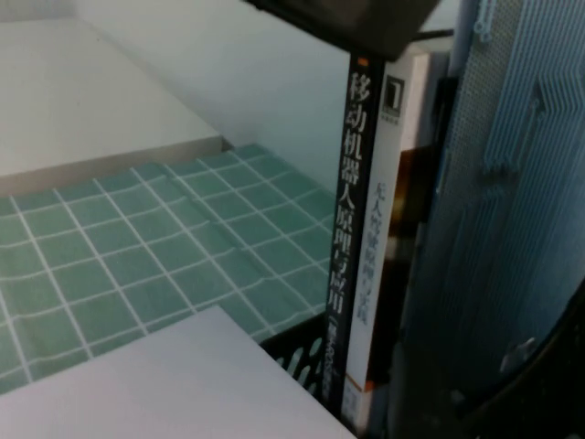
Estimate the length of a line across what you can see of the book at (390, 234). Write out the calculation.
Real size ≈ 2.0 cm
Edges: (363, 231), (420, 239)
Apparent size = √((420 - 363)² + (239 - 231)²) = 58 px
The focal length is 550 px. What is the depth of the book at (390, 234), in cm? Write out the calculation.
Distance from the camera = focal length × real size / apparent size = 550 × 2.0 / 58 = 19.0 cm
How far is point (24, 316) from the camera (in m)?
0.394
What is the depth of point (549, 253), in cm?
21.7
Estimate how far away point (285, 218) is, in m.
0.543
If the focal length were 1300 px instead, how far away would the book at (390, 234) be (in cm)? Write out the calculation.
Distance from the camera = focal length × real size / apparent size = 1300 × 2.0 / 58 = 44.8 cm
